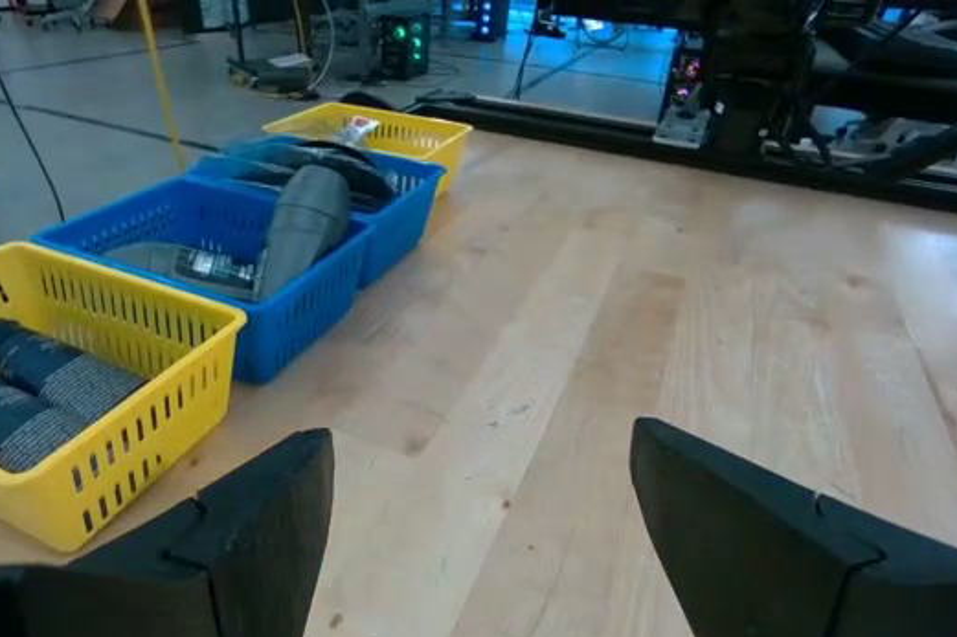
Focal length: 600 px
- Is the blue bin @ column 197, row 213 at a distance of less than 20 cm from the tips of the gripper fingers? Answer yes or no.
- no
